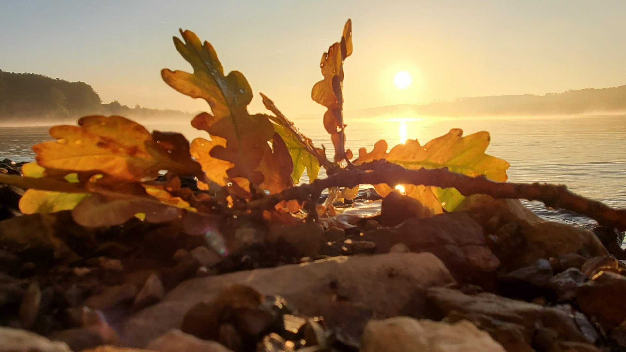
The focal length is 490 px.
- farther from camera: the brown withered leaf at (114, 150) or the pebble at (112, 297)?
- The brown withered leaf.
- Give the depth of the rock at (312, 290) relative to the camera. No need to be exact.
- 20 centimeters.
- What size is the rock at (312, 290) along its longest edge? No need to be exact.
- 14 centimeters.
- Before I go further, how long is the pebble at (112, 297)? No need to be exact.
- 2 centimeters.
